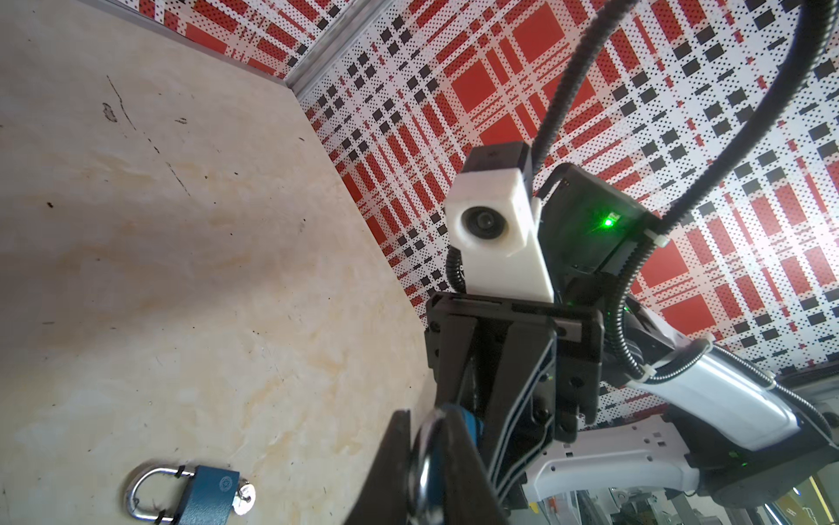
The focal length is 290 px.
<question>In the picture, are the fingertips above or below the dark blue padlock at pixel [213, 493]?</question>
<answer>Above.</answer>
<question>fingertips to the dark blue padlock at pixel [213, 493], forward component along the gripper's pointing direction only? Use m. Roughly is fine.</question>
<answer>About 0.07 meters.</answer>
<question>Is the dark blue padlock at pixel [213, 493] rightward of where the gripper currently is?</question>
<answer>No.</answer>
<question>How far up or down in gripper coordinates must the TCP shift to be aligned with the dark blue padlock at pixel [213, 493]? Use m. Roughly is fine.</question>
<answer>Down: 0.17 meters.</answer>
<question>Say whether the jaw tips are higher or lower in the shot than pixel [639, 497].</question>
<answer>Higher.</answer>
